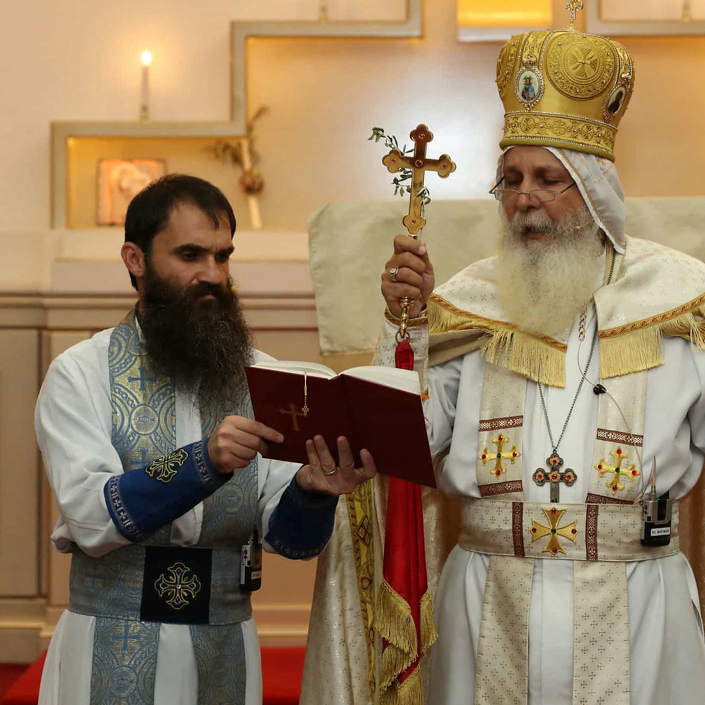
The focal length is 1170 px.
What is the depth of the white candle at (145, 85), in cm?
610.9
